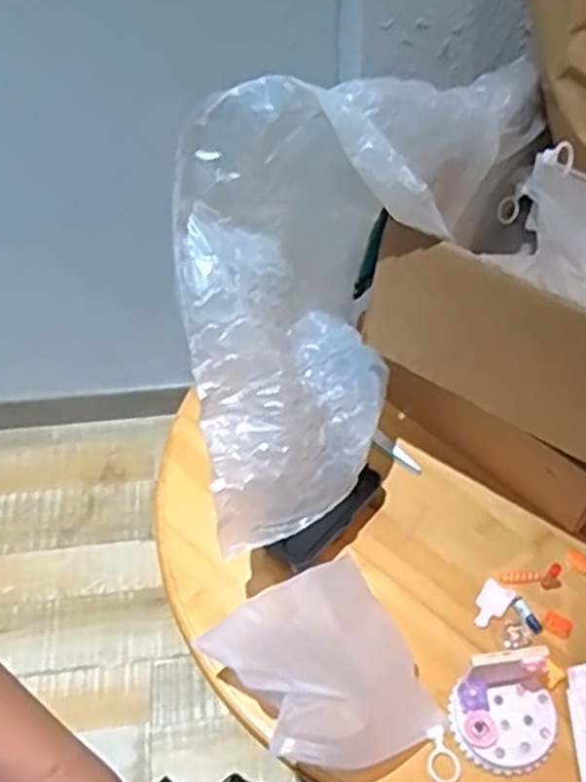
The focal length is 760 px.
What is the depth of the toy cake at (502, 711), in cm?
52.6
